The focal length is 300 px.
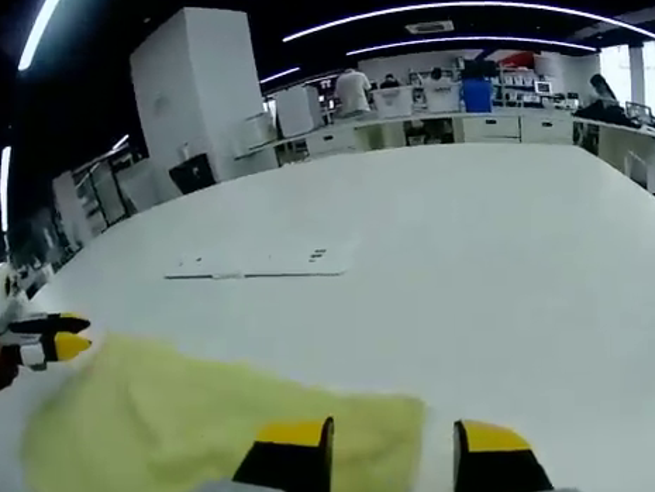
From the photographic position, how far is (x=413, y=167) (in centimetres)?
56.1

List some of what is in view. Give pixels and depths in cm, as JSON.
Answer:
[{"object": "white strip", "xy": [259, 262], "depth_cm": 33.9}]

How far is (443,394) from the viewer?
0.14 metres

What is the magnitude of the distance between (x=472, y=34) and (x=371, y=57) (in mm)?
2035

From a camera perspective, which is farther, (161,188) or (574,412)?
(161,188)

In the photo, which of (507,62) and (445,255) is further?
(507,62)

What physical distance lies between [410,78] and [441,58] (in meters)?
0.78

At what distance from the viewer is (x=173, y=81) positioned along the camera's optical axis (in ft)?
6.33

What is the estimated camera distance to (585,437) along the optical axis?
0.252ft

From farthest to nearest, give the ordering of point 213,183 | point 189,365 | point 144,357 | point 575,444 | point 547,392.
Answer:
point 213,183 → point 144,357 → point 189,365 → point 547,392 → point 575,444

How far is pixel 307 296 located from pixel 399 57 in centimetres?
624.4

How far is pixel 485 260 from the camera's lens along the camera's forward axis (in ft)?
0.75

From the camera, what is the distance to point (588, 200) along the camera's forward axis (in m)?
0.28

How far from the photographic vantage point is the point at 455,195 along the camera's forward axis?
0.38 meters

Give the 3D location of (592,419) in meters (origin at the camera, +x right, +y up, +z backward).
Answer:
(0.127, -0.084, -0.082)

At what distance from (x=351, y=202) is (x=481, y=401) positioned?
35.6 cm

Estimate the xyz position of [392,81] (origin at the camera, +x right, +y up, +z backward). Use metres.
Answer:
(0.980, 2.931, -4.552)

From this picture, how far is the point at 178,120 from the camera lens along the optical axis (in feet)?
6.82
